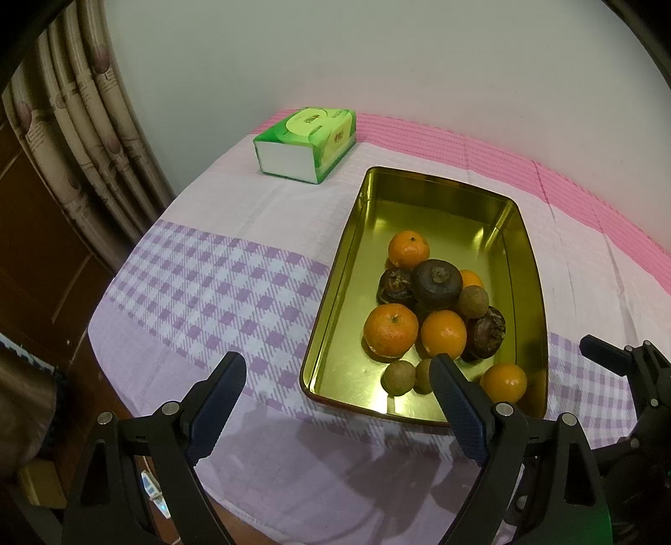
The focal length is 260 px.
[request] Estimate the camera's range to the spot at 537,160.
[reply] Approximately 37.2 centimeters.
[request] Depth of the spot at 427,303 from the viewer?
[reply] Approximately 18.7 centimeters.
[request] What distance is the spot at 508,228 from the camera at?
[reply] Approximately 25.3 centimeters.
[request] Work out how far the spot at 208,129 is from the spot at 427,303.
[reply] Approximately 82.4 centimeters.
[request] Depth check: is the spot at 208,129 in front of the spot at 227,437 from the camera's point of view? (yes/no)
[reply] No.
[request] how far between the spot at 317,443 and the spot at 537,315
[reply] Approximately 20.9 centimeters.
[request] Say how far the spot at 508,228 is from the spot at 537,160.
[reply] Approximately 31.4 centimeters.
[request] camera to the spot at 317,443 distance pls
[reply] Approximately 17.1 centimeters.
